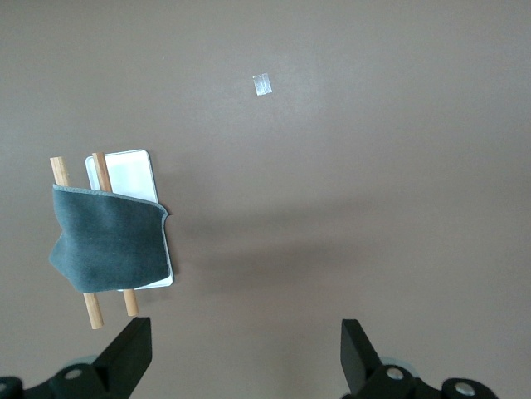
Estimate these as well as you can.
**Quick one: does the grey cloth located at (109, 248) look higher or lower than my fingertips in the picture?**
Higher.

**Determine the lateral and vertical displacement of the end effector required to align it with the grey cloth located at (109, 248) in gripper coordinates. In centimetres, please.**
left 20.6, down 2.4

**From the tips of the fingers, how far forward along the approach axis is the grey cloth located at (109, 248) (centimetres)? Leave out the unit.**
27.0

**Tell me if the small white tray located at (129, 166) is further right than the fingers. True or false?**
False.

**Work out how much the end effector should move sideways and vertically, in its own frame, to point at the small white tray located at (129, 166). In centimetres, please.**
left 21.9, up 9.0

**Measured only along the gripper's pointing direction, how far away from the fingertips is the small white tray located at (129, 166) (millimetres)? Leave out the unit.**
375

